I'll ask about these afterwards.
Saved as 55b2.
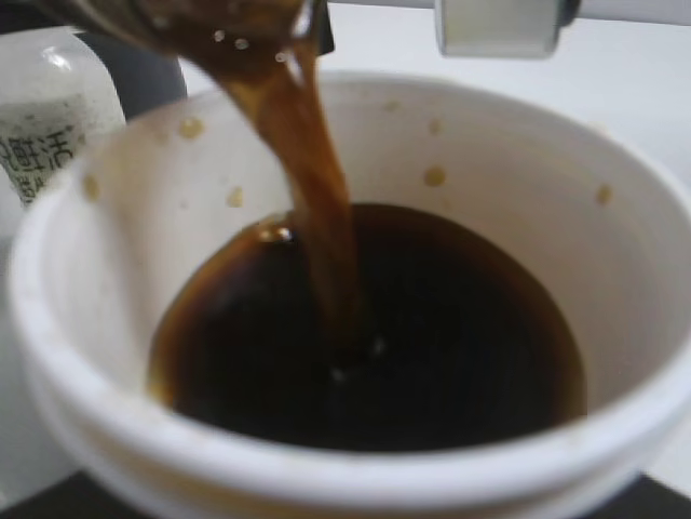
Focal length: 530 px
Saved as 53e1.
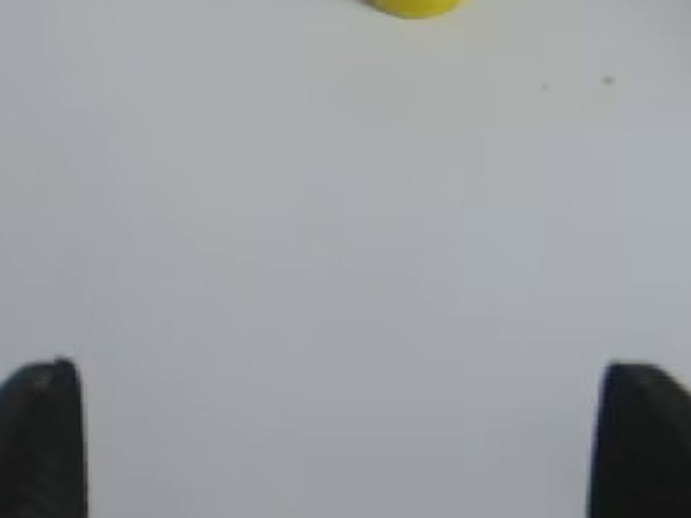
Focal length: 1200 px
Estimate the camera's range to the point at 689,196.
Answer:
Approx. 43.6 centimeters
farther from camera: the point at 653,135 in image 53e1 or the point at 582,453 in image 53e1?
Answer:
The point at 653,135 in image 53e1
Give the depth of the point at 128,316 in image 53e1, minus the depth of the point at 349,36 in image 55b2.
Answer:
-11.8 centimeters
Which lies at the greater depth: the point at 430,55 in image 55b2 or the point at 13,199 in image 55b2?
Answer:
The point at 430,55 in image 55b2
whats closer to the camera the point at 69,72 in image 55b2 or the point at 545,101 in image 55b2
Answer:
The point at 69,72 in image 55b2
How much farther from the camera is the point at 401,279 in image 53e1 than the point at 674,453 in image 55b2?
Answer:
21.8 centimeters
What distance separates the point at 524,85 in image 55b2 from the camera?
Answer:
Approx. 43.1 centimeters
